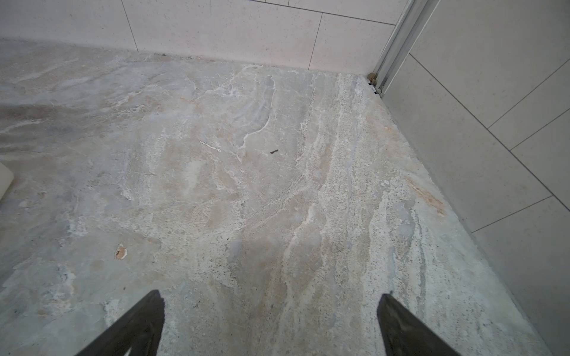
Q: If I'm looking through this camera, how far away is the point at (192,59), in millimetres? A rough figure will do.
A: 332
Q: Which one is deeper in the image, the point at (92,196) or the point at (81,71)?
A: point at (81,71)
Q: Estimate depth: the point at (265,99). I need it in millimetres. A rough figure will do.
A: 302
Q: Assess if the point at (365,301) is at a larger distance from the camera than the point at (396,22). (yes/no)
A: No.
